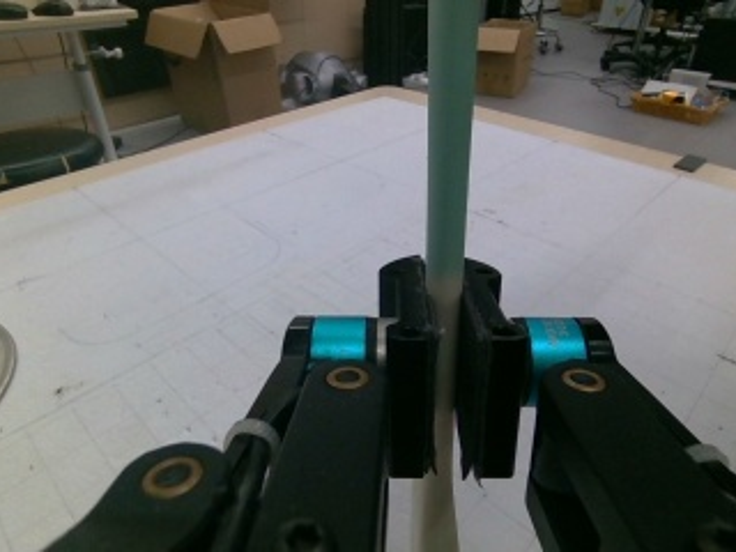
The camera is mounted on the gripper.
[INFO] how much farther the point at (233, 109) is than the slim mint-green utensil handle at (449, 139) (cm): 211
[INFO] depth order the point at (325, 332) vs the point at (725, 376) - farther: point at (725, 376)
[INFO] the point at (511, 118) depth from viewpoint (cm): 59
